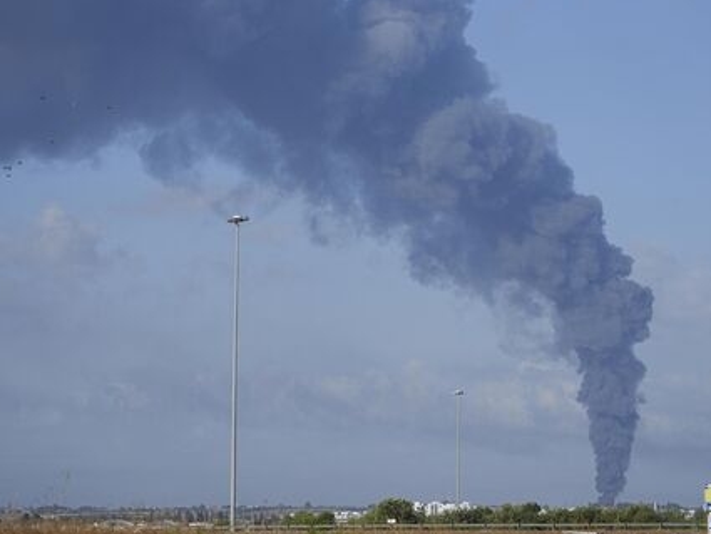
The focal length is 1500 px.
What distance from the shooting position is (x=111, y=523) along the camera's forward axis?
38.9 m

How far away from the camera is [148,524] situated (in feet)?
128

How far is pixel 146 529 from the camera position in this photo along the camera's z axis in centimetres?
3721

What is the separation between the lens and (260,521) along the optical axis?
79.3 metres

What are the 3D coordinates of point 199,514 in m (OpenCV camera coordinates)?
(-5.03, 8.00, 48.56)

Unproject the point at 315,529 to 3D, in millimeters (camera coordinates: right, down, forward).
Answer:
(-667, 4364, 24984)

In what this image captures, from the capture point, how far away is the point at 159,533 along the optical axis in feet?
119

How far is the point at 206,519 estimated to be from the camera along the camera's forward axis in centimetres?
4765

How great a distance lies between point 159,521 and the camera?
40616mm

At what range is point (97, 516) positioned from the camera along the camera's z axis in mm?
41910

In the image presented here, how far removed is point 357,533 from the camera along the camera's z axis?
89.1 feet
